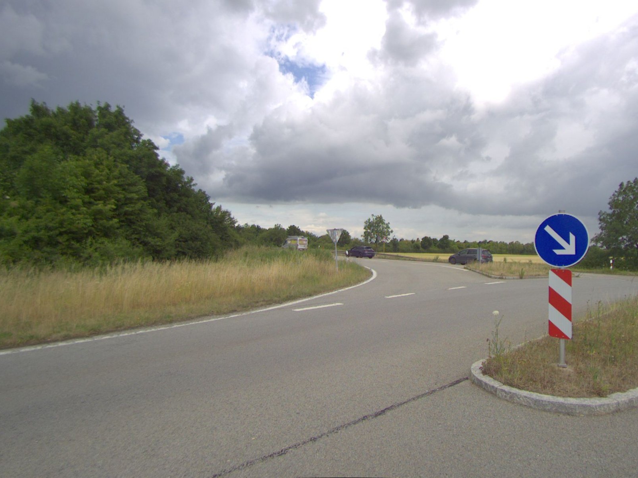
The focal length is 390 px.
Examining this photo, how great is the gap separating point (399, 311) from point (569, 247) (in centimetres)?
464

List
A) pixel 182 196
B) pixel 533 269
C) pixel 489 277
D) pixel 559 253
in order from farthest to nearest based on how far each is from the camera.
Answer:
pixel 182 196
pixel 489 277
pixel 533 269
pixel 559 253

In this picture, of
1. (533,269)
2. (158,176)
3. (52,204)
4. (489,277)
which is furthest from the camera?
(158,176)

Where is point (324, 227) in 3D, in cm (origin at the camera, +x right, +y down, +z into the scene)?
(31, -54, 1920)

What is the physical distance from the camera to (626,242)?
34.9 m

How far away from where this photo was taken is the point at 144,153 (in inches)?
995

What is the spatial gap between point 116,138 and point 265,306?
66.2 ft

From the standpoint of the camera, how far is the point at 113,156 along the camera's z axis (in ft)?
77.0

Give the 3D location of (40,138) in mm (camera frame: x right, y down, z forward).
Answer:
(-16159, -5643, 24168)

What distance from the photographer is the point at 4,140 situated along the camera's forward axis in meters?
22.9

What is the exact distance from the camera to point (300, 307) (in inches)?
362

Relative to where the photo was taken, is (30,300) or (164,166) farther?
(164,166)

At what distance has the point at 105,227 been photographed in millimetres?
20565

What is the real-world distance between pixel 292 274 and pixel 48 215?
1128 centimetres

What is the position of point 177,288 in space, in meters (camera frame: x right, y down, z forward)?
(-4.06, 1.39, 11.65)

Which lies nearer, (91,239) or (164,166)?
(91,239)

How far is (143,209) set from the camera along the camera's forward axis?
23.3 meters

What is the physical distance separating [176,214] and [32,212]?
30.8ft

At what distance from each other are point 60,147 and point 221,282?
17.1 m

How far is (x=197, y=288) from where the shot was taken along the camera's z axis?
1243 cm

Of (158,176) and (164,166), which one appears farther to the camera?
(164,166)

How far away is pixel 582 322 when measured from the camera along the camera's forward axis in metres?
6.23

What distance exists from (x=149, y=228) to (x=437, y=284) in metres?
16.9
